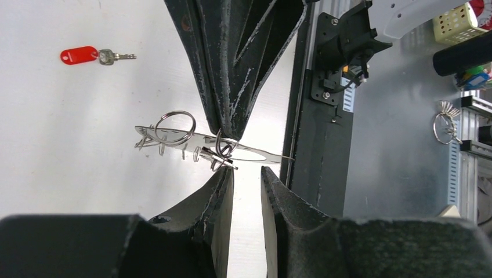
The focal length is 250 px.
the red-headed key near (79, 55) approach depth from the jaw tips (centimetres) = 25
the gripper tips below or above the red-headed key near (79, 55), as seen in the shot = below
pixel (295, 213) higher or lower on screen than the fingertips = lower
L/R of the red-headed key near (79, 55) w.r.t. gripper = left
